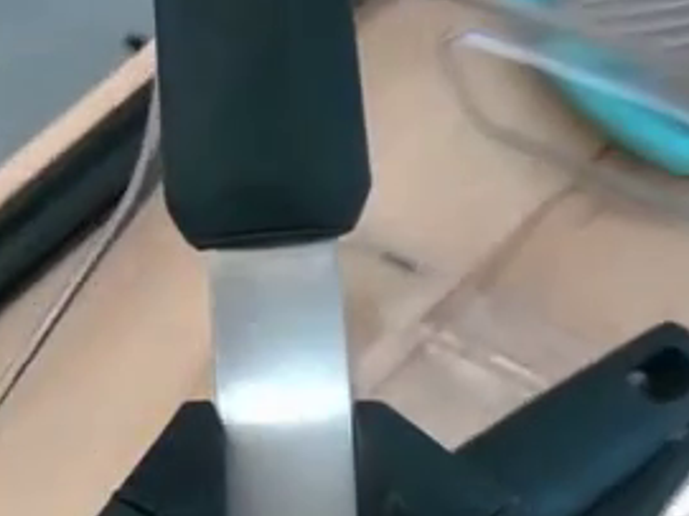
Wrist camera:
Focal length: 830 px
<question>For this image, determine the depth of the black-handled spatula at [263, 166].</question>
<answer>99 millimeters</answer>
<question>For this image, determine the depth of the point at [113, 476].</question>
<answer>236 millimeters</answer>
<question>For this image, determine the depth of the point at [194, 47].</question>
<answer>99 millimeters</answer>
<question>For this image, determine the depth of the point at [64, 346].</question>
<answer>252 millimeters</answer>
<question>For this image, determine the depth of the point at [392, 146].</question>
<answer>275 millimeters</answer>
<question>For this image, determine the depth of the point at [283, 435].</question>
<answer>100 millimeters</answer>
